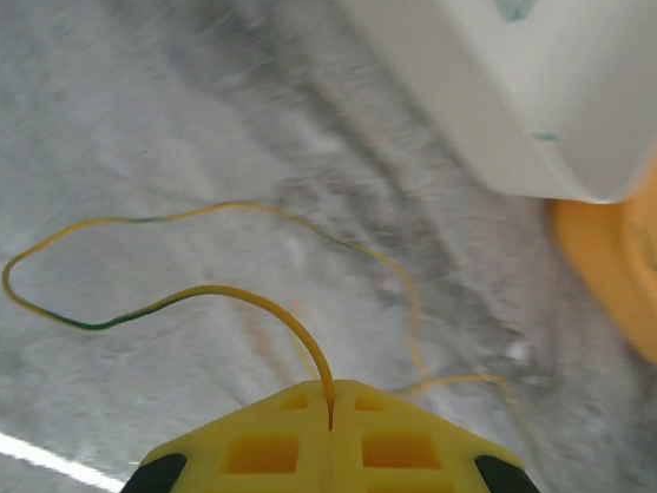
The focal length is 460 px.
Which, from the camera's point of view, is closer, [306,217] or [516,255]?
[306,217]

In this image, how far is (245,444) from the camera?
0.072m

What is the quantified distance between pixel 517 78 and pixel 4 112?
0.304 meters

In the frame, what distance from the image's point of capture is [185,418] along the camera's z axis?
23.5 centimetres

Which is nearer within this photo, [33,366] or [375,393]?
[375,393]

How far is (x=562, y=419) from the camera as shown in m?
0.381

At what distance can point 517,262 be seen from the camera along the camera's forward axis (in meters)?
0.342

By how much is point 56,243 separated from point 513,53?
0.304 meters

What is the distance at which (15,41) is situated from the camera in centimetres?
18.8

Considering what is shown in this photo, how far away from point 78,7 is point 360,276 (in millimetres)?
196

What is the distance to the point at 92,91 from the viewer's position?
0.203 metres

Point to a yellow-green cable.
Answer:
(223, 289)

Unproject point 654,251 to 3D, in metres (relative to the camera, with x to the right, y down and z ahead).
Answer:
(0.295, 0.005, 0.419)

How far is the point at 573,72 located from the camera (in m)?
0.347

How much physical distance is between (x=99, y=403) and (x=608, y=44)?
1.404 ft

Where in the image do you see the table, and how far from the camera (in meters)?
(117,92), 0.208 meters

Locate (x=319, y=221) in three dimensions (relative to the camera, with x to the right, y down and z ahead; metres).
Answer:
(-0.005, -0.014, 0.262)

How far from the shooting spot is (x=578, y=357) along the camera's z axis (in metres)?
0.386

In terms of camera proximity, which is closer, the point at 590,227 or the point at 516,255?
the point at 590,227
